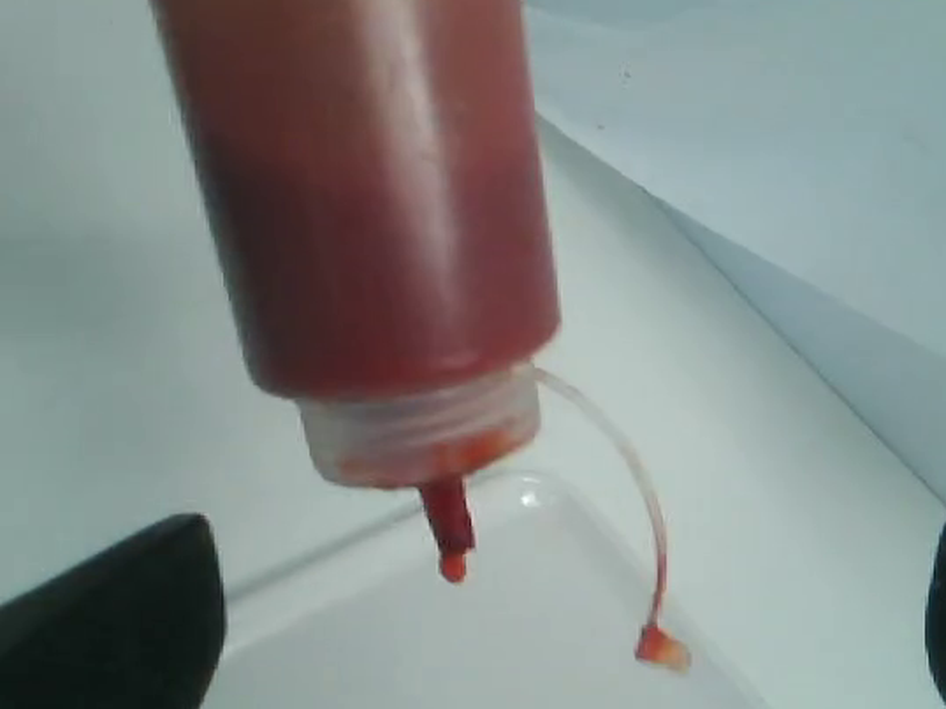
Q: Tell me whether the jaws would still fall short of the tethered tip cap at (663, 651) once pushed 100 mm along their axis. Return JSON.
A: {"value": true}
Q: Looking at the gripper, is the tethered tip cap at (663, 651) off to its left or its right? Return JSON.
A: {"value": "right"}
